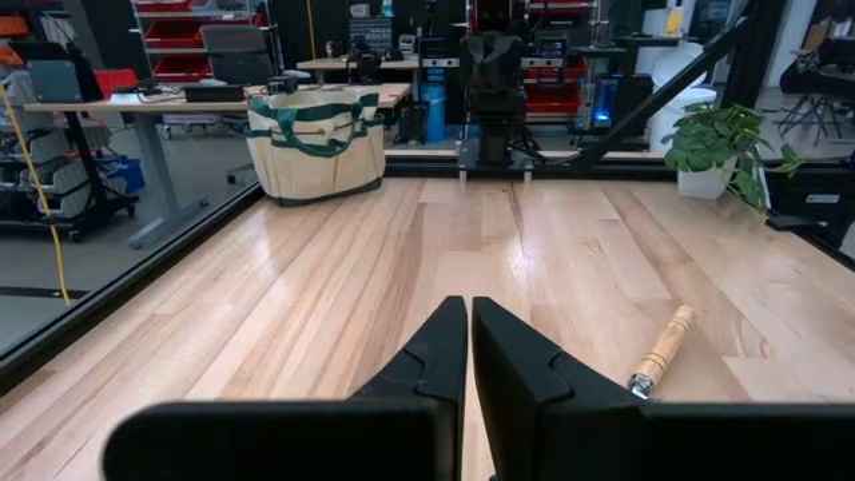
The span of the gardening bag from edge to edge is 19.2 cm.
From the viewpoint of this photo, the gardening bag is 58.2 cm away.
